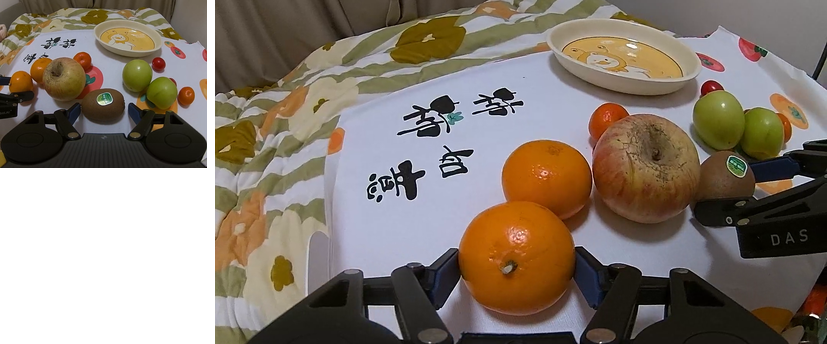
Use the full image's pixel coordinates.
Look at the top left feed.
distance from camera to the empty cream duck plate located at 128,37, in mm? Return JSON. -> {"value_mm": 289}
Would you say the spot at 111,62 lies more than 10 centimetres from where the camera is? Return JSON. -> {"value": true}
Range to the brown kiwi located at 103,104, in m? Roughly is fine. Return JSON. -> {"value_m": 0.12}
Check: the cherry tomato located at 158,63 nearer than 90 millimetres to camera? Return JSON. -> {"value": false}
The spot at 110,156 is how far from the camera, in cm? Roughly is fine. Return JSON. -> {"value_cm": 4}
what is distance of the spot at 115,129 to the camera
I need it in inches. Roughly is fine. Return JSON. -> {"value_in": 6}
